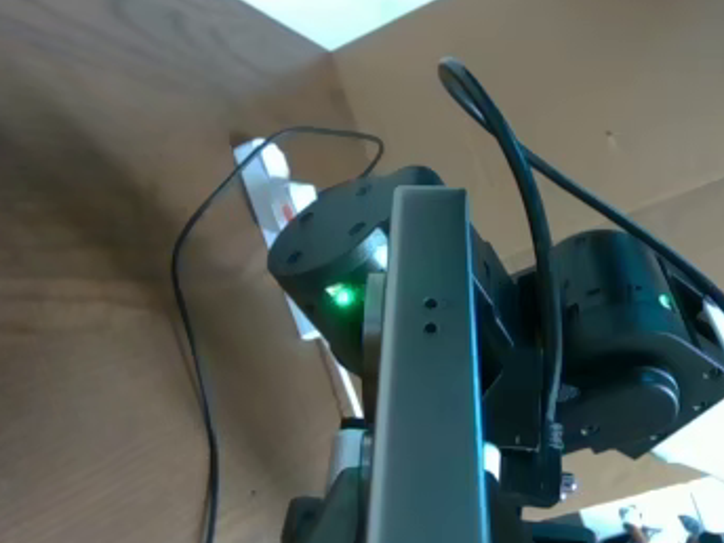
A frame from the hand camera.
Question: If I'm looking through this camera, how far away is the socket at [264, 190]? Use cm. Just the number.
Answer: 68.4

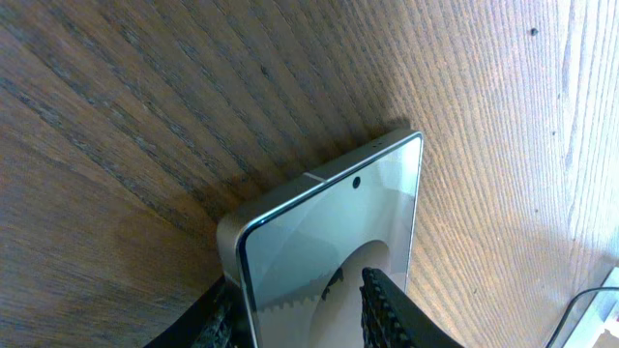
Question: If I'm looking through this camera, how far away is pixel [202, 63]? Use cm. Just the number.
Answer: 7.2

